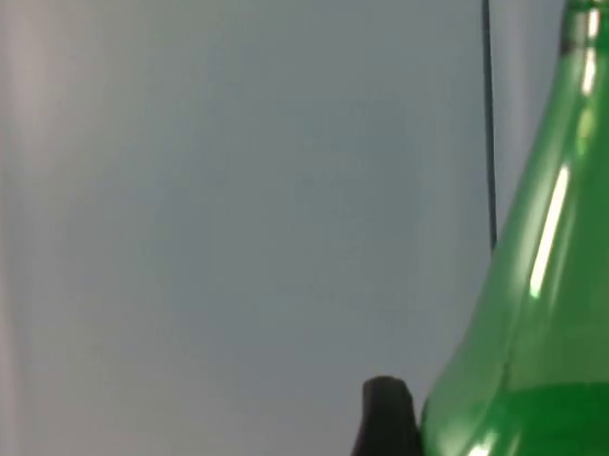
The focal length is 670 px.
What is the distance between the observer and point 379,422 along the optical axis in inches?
3.77

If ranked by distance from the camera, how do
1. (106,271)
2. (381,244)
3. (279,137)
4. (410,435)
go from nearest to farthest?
(410,435) < (381,244) < (279,137) < (106,271)

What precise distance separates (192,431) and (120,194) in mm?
141

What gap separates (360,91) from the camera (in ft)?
1.010

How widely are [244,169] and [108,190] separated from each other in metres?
0.095

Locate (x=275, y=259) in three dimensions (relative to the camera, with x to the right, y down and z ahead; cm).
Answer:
(-1.4, 1.6, 33.8)

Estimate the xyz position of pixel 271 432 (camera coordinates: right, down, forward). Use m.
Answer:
(-0.017, 0.108, 0.352)

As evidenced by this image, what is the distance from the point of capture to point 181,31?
0.356 m

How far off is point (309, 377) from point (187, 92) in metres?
0.163

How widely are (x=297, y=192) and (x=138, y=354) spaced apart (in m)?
0.147

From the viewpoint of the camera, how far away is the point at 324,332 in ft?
1.081

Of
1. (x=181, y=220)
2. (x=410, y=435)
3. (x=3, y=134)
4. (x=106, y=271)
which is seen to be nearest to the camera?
(x=410, y=435)

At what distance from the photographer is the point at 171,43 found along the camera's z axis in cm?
36.0

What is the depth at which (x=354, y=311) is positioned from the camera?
0.319 metres

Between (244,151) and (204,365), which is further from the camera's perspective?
(204,365)

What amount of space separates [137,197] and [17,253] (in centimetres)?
11.1

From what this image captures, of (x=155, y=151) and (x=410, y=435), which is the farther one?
(x=155, y=151)

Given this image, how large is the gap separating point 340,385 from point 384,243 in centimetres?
7.6

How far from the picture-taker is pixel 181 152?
36.1 cm

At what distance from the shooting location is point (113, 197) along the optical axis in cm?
38.8

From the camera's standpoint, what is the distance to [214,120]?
1.147 ft

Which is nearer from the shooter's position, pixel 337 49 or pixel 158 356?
pixel 337 49

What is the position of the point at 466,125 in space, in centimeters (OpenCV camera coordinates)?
(7.0, -4.4, 28.9)
